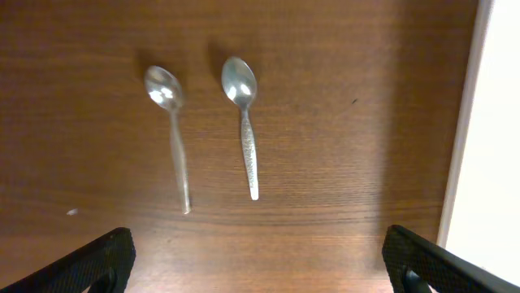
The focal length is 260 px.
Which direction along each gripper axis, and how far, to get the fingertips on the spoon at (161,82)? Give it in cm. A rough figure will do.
left by 8 cm, then up by 3 cm, then forward by 14 cm

